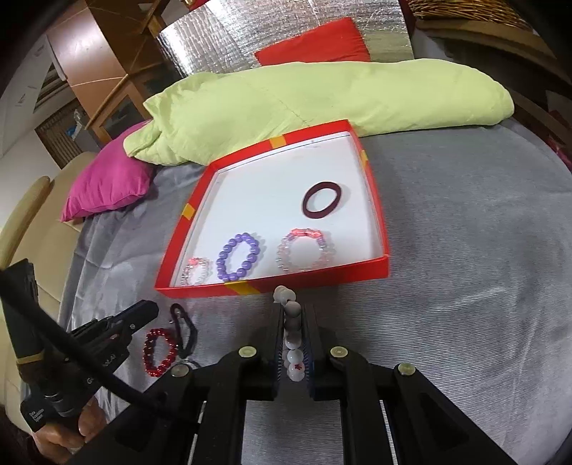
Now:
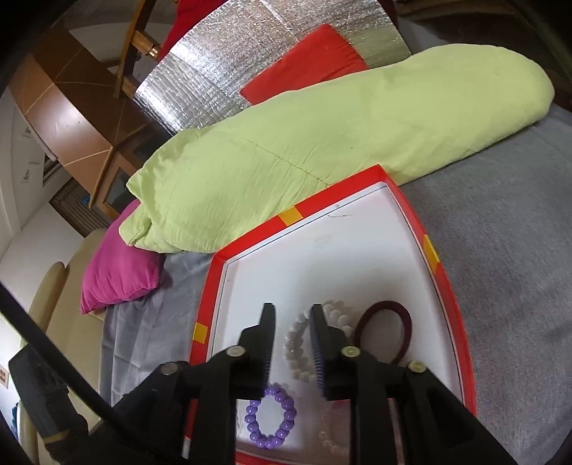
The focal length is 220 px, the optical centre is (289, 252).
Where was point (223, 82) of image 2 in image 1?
[243, 42]
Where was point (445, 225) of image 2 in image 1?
[381, 158]
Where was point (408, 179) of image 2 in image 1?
[366, 133]
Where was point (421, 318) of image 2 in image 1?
[353, 195]
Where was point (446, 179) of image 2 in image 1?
[393, 138]
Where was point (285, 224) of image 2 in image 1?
[272, 147]
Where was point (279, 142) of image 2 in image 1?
[283, 91]
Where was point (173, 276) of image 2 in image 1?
[160, 189]
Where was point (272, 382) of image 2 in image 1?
[244, 232]
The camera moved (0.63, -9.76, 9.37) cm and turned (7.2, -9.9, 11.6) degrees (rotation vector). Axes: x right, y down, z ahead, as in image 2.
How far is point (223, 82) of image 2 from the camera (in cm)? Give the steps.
Same point in image 1: (243, 42)
Lens distortion: too large to triangulate
Depth ≈ 61.1 cm
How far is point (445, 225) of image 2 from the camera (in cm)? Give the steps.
Same point in image 1: (381, 158)
Lens distortion: too large to triangulate
Depth ≈ 15.8 cm
